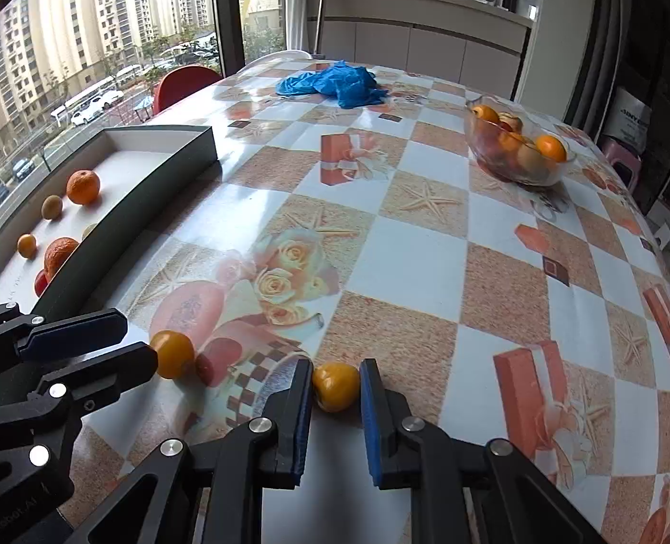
**Next, the distance between the small orange fruit at (x=336, y=386) and point (x=408, y=297). I need it in centimetres. No need to be exact.**
7 cm

**How far from the camera would you say the table at (x=437, y=275) is (centimetres)? No need to be exact.**
16 cm

**For this image, determine the depth of the small orange fruit at (x=336, y=386). I need it in centimetres. No need to be exact.**
11 cm

